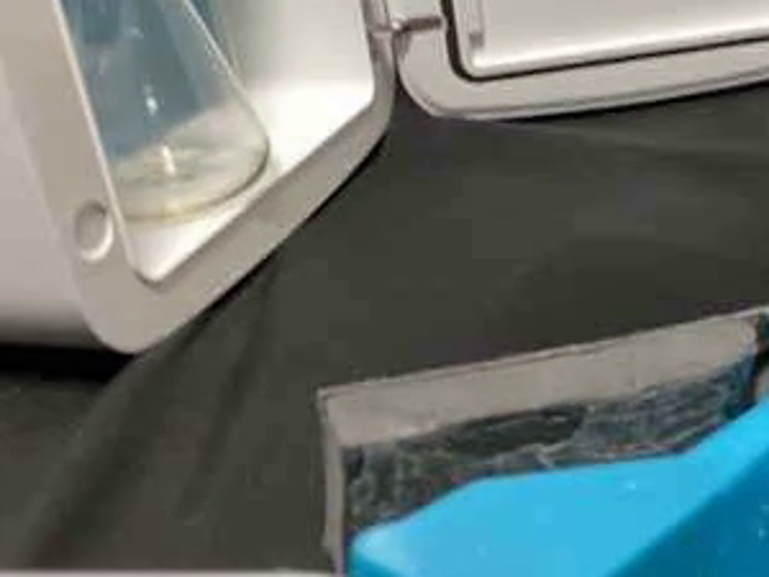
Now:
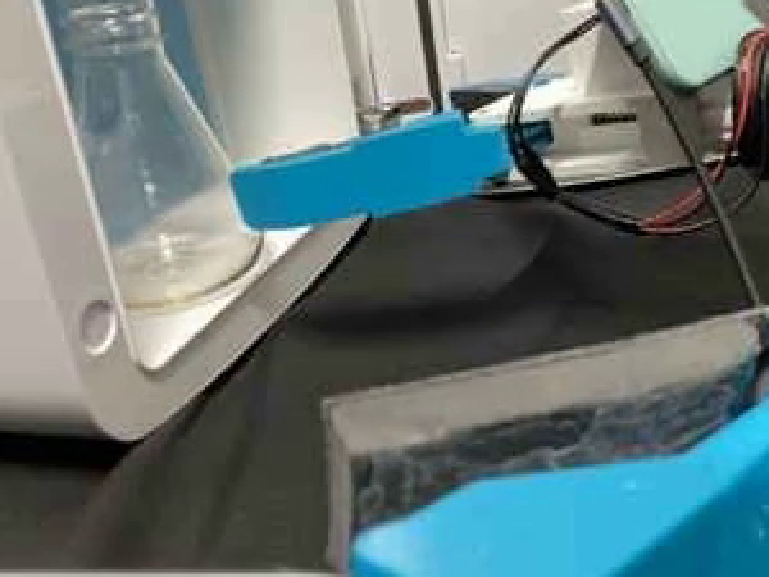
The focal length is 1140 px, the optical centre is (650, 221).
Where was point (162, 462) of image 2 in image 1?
[164, 377]
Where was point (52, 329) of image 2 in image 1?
[44, 230]
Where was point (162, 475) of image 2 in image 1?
[164, 390]
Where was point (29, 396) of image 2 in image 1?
[23, 305]
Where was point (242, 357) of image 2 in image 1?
[247, 275]
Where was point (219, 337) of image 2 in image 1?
[223, 252]
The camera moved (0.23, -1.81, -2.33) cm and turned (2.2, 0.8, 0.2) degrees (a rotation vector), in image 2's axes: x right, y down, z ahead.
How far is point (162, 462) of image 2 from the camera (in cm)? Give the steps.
In image 1: (164, 377)
Lens distortion: small
Without the rotation = (164, 377) rotated by (-2.2, -0.8, -0.2) degrees = (143, 425)
Shift in y = 425 - 462 = -37 px
Pixels from centre = 425 - 221 = 204 px
Depth = (focal length * move down - pixels from centre * move ahead) / shift = (1140 * (-1.81) - 204 * (-2.33)) / (-37) = (-2063.4 - (-475.32)) / (-37) = -1588.08 / (-37) = 42.9 cm
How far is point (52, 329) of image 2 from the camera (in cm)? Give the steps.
In image 1: (44, 230)
Lens distortion: too large to triangulate
Depth ≈ 40.3 cm
